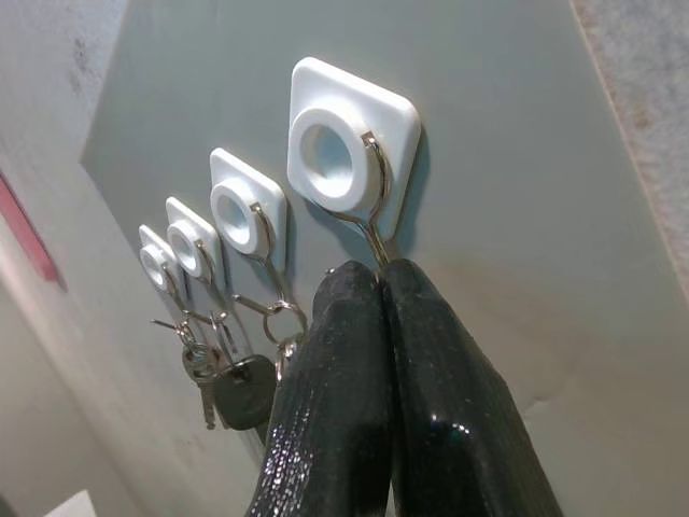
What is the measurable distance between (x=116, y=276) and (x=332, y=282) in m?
0.33

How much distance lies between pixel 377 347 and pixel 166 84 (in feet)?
0.51

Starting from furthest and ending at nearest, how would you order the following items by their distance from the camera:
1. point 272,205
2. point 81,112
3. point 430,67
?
point 81,112, point 272,205, point 430,67

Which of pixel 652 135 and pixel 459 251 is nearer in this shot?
pixel 652 135

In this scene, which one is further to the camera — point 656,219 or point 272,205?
point 272,205

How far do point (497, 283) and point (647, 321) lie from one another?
33 mm

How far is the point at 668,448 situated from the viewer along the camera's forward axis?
0.326ft

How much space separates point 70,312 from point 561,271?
72.1cm

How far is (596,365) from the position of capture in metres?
0.10

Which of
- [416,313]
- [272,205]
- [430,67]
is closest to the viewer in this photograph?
[416,313]

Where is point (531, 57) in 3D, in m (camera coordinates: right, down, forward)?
(0.036, -0.038, 0.084)

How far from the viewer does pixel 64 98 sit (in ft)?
0.89

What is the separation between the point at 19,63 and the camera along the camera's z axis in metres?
0.30

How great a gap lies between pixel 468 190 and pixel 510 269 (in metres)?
0.02

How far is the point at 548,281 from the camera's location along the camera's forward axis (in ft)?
0.33

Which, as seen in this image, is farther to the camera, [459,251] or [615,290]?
[459,251]

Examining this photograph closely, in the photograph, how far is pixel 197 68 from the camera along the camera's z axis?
156mm

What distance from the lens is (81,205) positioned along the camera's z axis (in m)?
0.35

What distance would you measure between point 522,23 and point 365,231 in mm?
62

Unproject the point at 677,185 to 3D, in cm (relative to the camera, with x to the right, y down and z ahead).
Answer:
(5.9, -1.2, 7.7)

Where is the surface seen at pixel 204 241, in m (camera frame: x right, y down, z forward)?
(-0.064, -0.006, 0.202)

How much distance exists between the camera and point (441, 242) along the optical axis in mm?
118

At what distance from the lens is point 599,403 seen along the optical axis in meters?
0.11
